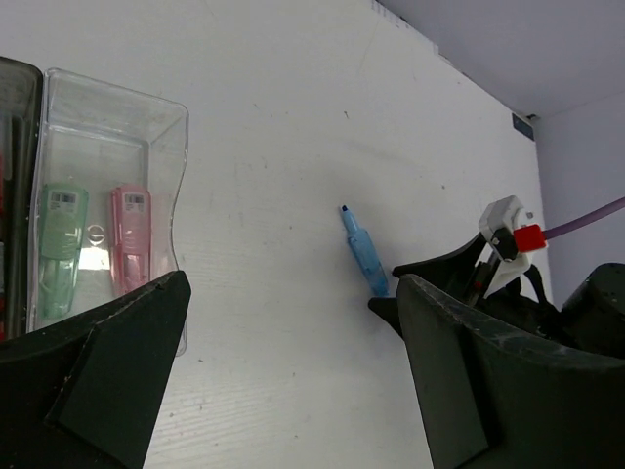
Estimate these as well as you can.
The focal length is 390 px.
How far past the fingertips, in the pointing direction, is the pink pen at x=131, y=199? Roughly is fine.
11 centimetres
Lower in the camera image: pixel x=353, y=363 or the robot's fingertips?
pixel x=353, y=363
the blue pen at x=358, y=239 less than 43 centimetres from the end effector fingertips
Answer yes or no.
yes
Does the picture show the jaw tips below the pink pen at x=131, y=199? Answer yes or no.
yes
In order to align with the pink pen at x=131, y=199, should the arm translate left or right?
left
